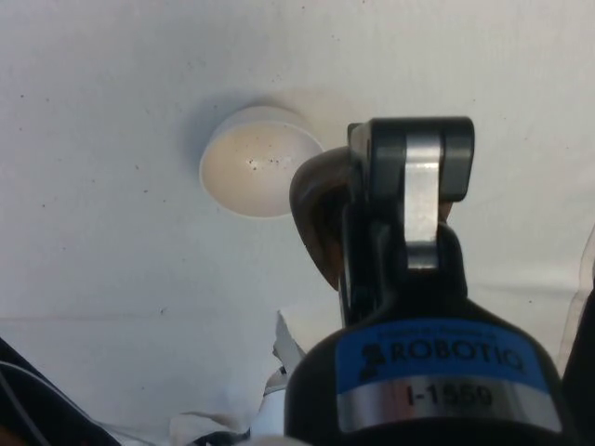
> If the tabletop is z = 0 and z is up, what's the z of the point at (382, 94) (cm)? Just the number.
0.0
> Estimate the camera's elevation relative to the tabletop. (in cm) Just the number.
44.3
